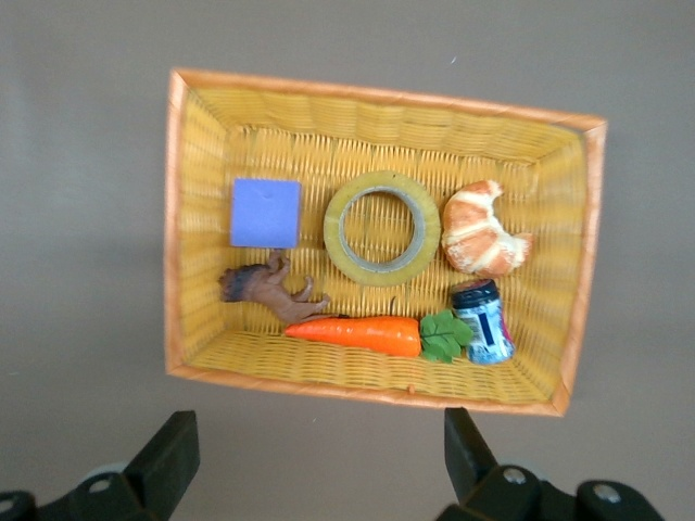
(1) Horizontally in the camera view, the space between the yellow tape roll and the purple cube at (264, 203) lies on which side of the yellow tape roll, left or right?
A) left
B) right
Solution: A
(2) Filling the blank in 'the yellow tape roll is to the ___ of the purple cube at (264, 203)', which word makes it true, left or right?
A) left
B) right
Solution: B
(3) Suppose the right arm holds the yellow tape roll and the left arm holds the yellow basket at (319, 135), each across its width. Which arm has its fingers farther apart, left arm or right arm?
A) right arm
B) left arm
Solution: B
